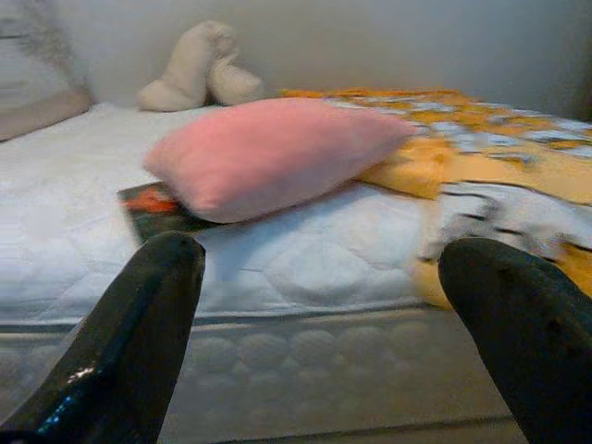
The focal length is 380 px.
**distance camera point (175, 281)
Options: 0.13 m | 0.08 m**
0.08 m

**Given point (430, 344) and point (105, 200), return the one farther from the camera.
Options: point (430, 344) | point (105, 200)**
point (105, 200)

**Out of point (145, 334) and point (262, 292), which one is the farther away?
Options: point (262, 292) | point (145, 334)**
point (262, 292)

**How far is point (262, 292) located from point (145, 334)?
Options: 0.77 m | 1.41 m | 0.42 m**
0.42 m

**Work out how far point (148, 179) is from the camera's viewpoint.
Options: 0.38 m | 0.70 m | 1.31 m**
0.70 m

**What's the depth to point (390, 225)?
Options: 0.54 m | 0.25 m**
0.54 m

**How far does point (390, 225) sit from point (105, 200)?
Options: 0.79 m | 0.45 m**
0.45 m

